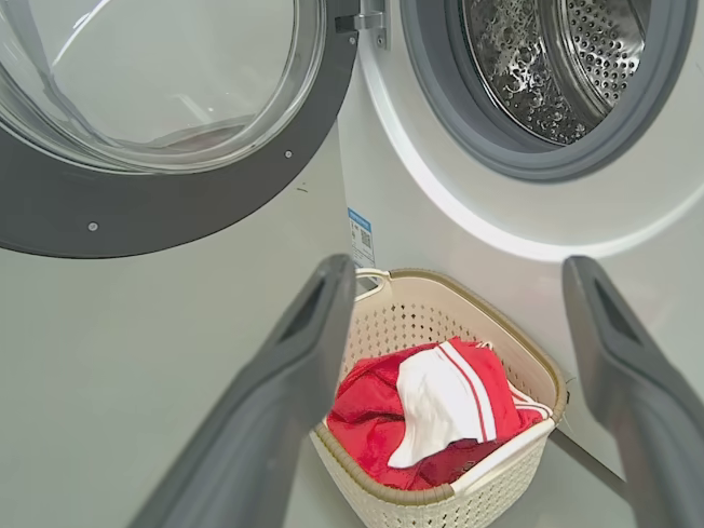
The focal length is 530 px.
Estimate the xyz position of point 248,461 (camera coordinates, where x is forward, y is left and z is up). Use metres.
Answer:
(0.070, 0.013, -0.025)

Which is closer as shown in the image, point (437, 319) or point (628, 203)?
point (628, 203)

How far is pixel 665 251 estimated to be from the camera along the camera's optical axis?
37.4cm

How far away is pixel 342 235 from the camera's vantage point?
3.298 feet

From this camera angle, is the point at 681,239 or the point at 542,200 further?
the point at 542,200

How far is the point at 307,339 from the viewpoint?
3.44 inches

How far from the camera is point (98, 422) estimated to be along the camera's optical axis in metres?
0.672

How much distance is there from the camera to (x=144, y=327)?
0.820 meters

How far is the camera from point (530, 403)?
45.6 centimetres

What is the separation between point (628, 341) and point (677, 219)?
343mm

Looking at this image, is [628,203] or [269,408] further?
[628,203]

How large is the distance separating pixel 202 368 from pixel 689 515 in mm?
735

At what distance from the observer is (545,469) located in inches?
21.97

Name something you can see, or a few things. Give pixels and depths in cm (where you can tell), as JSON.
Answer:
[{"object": "grey seal", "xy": [440, 93], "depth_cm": 56.0}, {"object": "washing machine door", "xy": [18, 179]}]

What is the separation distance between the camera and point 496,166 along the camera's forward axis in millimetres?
515

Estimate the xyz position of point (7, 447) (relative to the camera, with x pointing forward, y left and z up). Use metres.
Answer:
(0.649, 0.384, -0.207)

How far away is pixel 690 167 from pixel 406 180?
339mm

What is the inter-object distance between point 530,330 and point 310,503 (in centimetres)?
29.0
